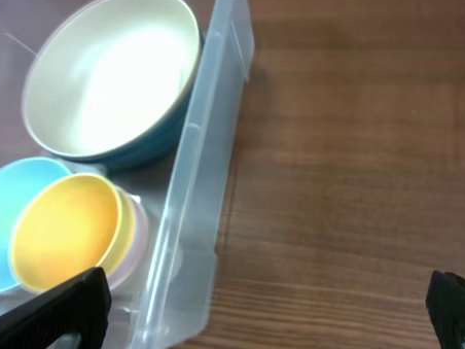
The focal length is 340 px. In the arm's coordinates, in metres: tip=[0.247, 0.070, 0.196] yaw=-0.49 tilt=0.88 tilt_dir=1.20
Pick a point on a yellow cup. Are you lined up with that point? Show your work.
Yellow cup: pixel (72, 237)
Where the gripper would land if lowered straight down: (310, 308)
Offset right in the image ≈ -0.153 m
Offset up in the image ≈ 0.040 m
Image right, in the arm's axes = (cos(yaw), sin(yaw)) = (cos(-0.49), sin(-0.49)) = (0.882, -0.471)
Image up, in the arm's axes = (-sin(yaw), cos(yaw)) = (0.471, 0.882)
Move = offset right · image right + offset up · image up = -0.153 · (0.882, -0.471) + 0.040 · (0.471, 0.882) = (-0.116, 0.107) m
Target = tip + move = (0.247, 0.070) + (-0.116, 0.107) = (0.131, 0.177) m
Distance to move = √((-0.116)² + 0.107²) = 0.158 m
Lined up (within 0.02 m)? 0.158 ≥ 0.02, so no
